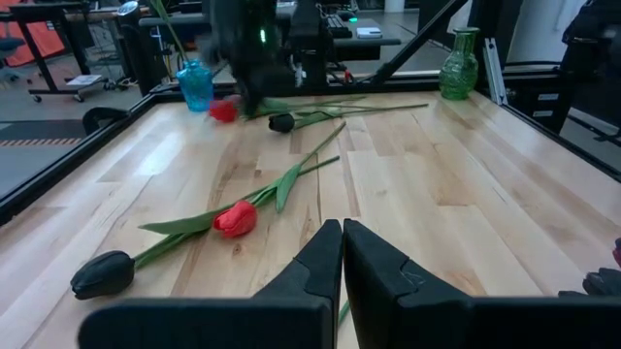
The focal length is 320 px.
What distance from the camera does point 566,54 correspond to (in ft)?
2.350

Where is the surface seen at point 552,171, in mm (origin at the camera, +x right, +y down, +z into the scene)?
(316, -8, 410)

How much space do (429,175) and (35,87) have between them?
5.153 meters

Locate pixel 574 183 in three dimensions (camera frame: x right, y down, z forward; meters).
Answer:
(0.324, 0.008, 0.384)

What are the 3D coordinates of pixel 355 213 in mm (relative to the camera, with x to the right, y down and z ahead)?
(47, 40, 350)

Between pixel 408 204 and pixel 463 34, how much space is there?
17.47 inches

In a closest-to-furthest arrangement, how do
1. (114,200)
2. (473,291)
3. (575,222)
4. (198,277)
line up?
1. (473,291)
2. (198,277)
3. (575,222)
4. (114,200)

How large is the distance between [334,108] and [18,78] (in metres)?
5.526

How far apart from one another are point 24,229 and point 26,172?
2551 millimetres

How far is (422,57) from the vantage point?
0.794 m

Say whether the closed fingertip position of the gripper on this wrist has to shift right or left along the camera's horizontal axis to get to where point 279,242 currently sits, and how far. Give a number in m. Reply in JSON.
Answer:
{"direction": "left", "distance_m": 0.044}

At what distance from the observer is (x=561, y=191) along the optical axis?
37.1 centimetres

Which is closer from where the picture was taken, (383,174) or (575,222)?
(575,222)

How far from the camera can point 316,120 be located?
587 millimetres

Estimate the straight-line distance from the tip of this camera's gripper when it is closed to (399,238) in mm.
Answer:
222

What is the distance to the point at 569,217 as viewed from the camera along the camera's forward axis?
0.330m

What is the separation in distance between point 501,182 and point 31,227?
0.558m

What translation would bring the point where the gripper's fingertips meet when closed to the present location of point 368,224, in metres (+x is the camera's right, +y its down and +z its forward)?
(0.048, 0.031, 0.225)

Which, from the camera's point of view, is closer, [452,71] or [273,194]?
[273,194]

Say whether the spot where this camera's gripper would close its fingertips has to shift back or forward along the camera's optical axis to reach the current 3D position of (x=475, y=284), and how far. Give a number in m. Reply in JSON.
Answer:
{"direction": "forward", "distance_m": 0.154}

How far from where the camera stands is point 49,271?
0.962 feet

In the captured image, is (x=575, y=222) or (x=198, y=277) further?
(x=575, y=222)

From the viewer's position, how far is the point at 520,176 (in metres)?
0.402

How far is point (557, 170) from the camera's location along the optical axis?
412 millimetres

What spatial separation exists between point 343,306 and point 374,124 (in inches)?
14.99

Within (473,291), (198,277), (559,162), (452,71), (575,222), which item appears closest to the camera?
(473,291)

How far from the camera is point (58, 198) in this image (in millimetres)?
400
